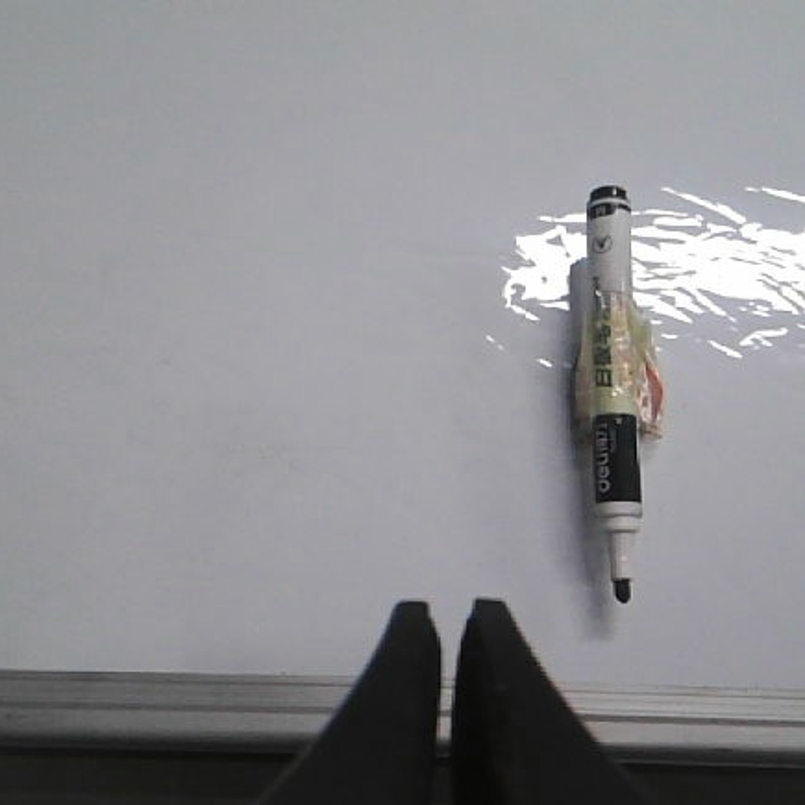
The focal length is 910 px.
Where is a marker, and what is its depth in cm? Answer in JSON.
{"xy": [609, 213], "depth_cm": 30.2}
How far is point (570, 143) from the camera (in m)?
0.347
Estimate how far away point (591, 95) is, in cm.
35.4
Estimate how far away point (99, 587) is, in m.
0.288
